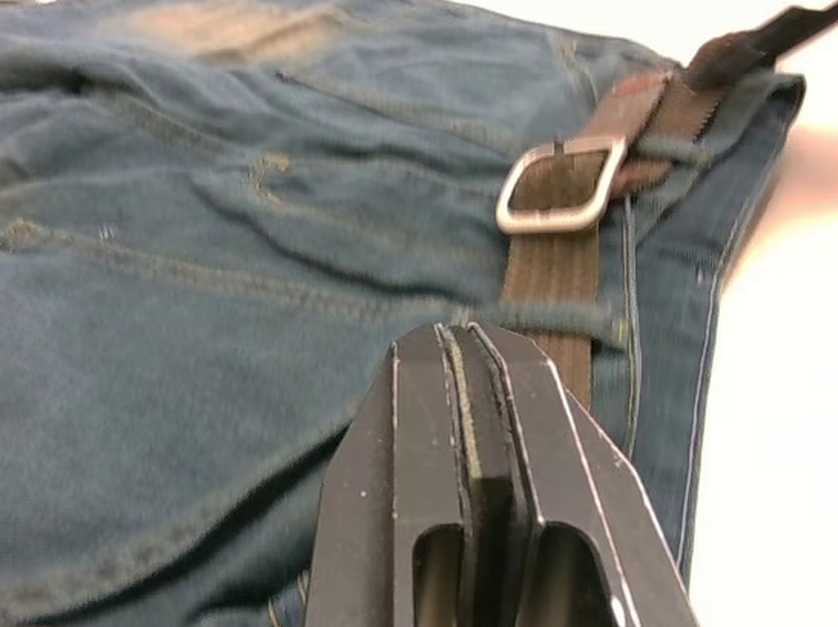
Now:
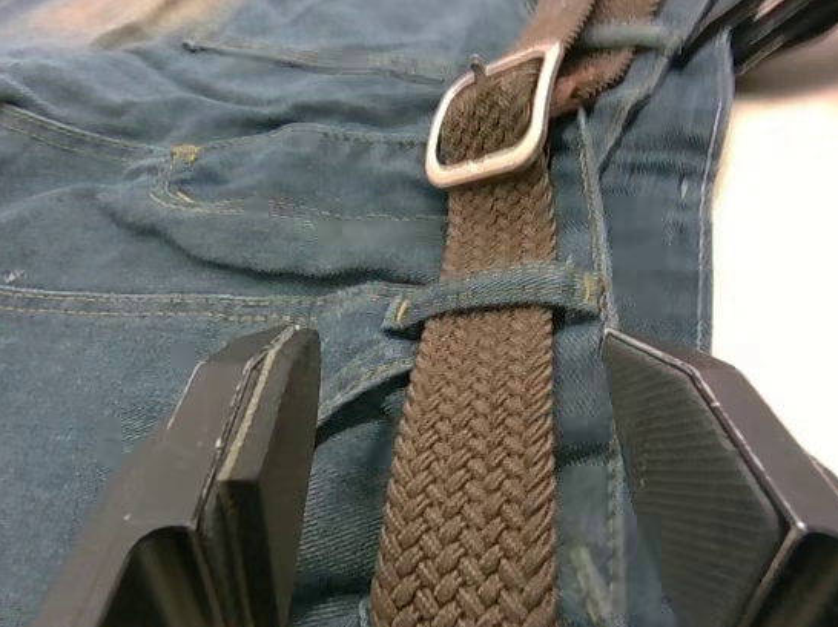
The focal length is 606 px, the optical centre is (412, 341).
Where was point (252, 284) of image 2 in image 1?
[325, 279]
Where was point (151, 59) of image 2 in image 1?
[246, 79]
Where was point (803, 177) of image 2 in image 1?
[788, 284]
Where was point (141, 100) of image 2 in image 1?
[242, 111]
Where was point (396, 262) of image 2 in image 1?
[459, 285]
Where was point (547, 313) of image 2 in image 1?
[588, 345]
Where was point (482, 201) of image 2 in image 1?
[540, 250]
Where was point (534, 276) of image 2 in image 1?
[581, 315]
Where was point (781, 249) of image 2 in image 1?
[766, 334]
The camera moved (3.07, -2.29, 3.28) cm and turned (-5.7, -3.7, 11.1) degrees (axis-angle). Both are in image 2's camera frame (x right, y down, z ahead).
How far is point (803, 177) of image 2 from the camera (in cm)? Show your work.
In image 1: (788, 284)
Lens distortion: small
Corrected for the turn = (788, 284) rotated by (5.7, 3.7, -11.1) degrees = (828, 138)
Shift in y = 138 - 177 = -39 px
Pixels from centre = 138 - 341 = -203 px
Depth = (focal length · move down - pixels from centre · move ahead) / shift = (606 · (-2.29) - (-203) · 3.28) / (-39) = (-1387.74 - (-665.84)) / (-39) = -721.9 / (-39) = 18.5 cm
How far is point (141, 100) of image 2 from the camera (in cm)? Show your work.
In image 1: (242, 111)
Lens distortion: small
Corrected for the turn = (242, 111) rotated by (5.7, 3.7, -11.1) degrees = (230, 79)
Shift in x = 230 - 141 = 89 px
Pixels from centre = 230 - 412 = -182 px
Depth = (focal length · move right - pixels from centre · move ahead) / shift = (606 · 3.07 - (-182) · 3.28) / 89 = (1860.42 - (-596.96)) / 89 = 2457.38 / 89 = 27.6 cm
